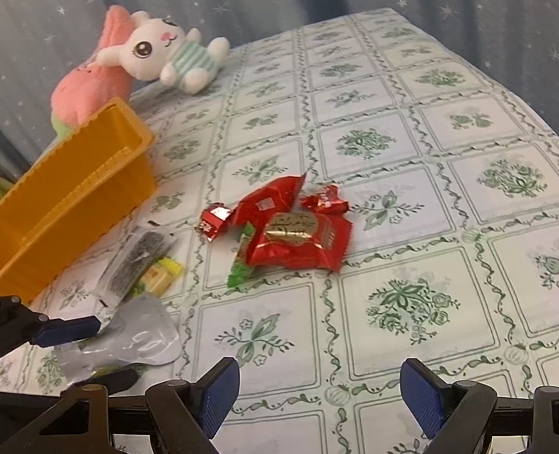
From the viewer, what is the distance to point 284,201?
280mm

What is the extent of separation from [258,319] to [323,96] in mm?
277

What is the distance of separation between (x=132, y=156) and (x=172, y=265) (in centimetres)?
11.6

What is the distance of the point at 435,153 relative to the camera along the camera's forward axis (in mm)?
295

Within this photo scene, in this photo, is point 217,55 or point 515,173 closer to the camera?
point 515,173

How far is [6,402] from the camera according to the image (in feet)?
0.505

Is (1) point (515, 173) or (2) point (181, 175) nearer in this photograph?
(1) point (515, 173)

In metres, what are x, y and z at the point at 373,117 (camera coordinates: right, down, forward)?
(0.089, -0.109, 0.356)

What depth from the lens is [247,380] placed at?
21.4 centimetres

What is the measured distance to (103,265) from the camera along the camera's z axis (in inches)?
13.91

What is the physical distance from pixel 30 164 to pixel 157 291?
1.379 meters

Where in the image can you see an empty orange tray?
[66,207]

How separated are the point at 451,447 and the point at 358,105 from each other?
0.365 metres

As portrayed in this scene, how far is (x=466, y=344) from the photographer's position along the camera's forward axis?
7.09 inches

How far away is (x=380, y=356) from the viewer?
19.5cm

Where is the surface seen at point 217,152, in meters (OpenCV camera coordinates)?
(-0.068, -0.081, 0.406)

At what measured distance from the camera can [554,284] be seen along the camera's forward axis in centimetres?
18.0

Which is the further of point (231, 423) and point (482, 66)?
point (482, 66)
